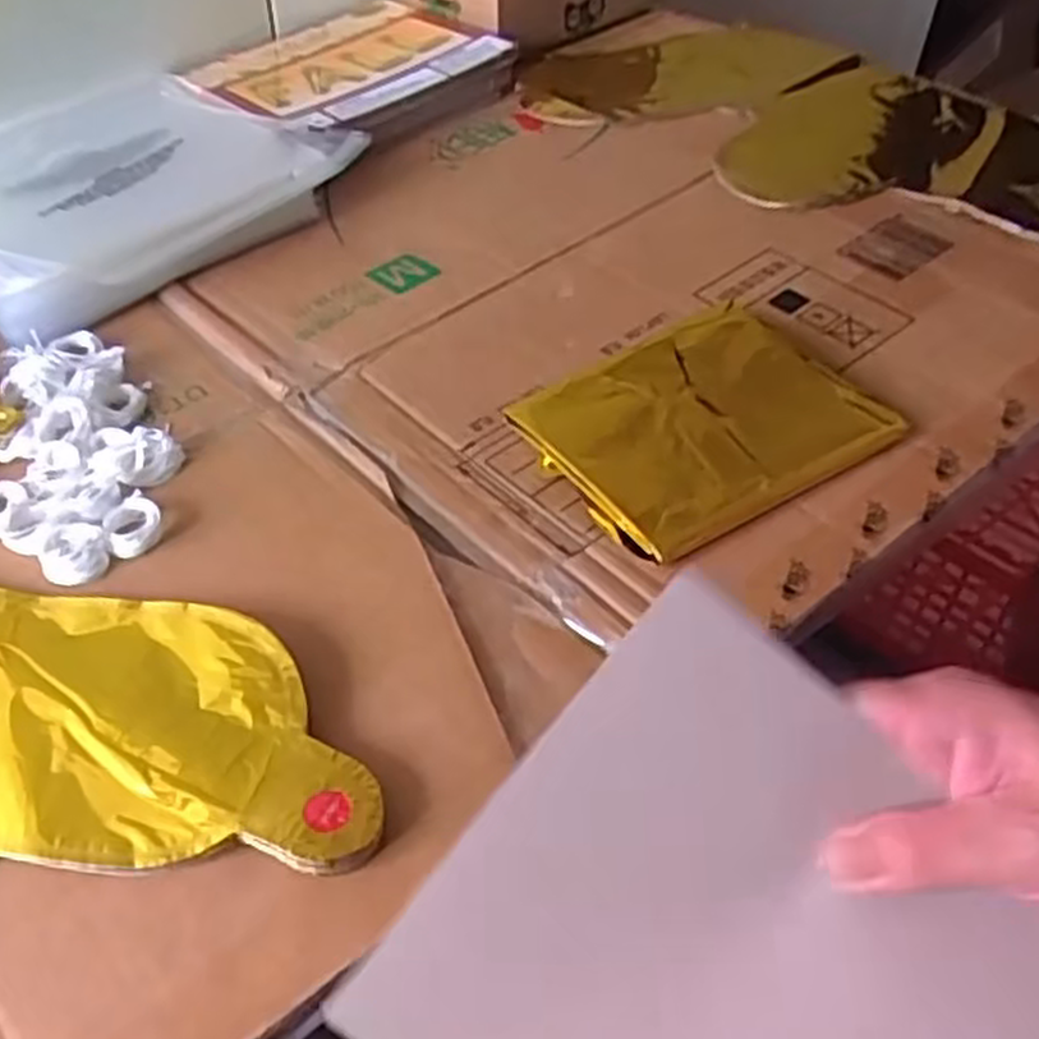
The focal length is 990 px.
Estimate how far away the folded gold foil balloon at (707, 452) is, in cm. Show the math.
Endpoints: (507, 411), (908, 434)
True size ~ 18.2 cm
Size in pixels = sqrt((908 - 507)**2 + (434 - 411)**2) = 402 px
Distance = focal length * true size / size in pixels = 990 * 18.2 / 402 = 44.8 cm
